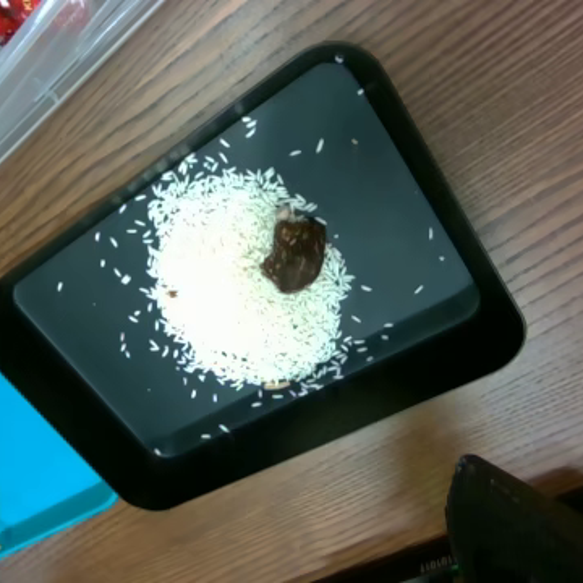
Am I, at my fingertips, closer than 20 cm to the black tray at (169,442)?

no

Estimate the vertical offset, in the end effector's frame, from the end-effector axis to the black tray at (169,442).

down: 18.9 cm

